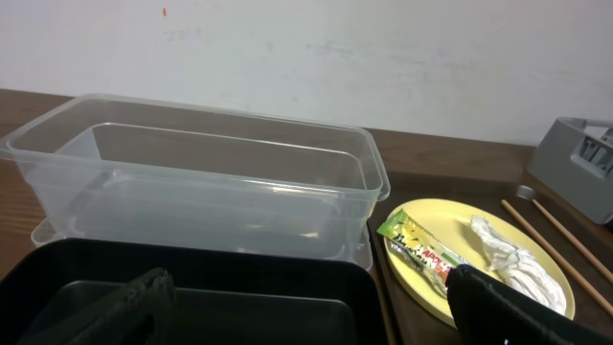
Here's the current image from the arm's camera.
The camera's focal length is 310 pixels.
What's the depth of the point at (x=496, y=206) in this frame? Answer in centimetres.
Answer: Approx. 45 cm
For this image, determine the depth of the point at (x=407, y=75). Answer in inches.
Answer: Approx. 23 in
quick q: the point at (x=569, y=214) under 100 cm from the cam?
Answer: Yes
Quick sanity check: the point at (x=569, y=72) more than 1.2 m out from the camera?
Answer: No
